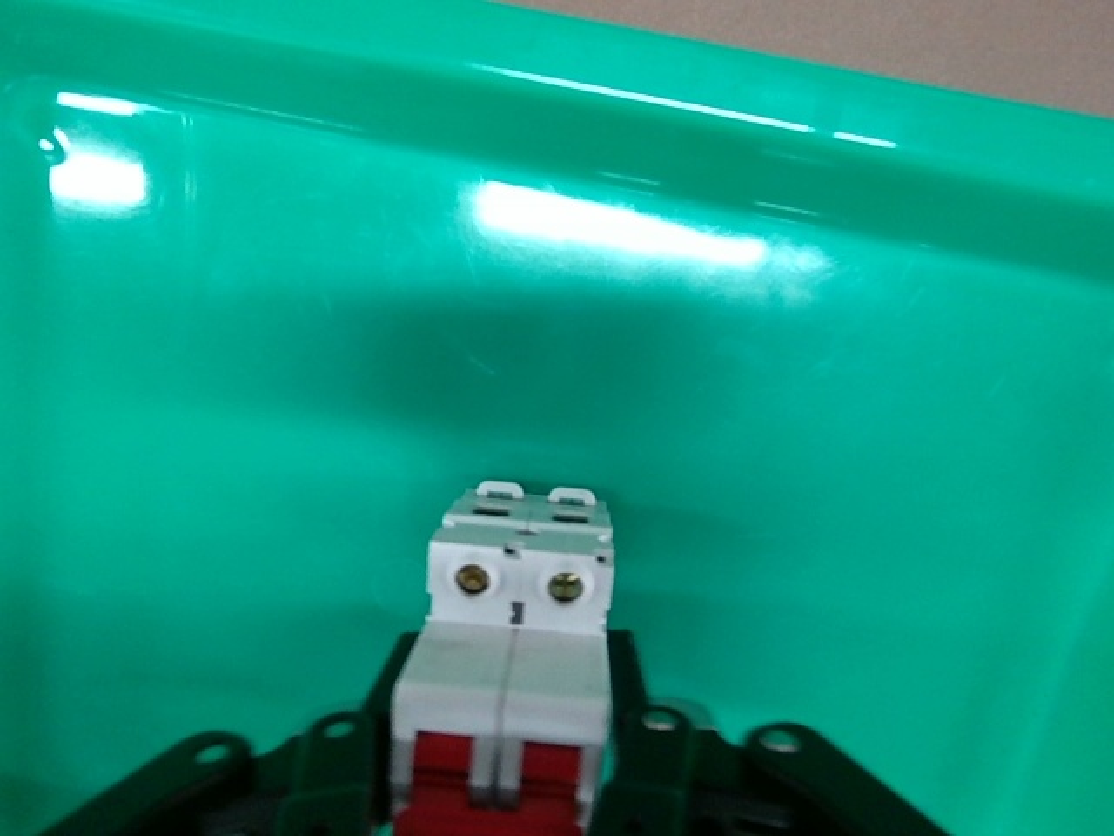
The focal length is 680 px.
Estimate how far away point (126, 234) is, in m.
0.161
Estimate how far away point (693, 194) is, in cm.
15.0
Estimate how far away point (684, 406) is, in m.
0.163
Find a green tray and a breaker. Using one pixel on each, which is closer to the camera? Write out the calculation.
Green tray: pixel (345, 260), depth: about 16.0 cm
Breaker: pixel (500, 704), depth: about 11.3 cm
Comparison: 11.3 < 16.0
Closer: breaker
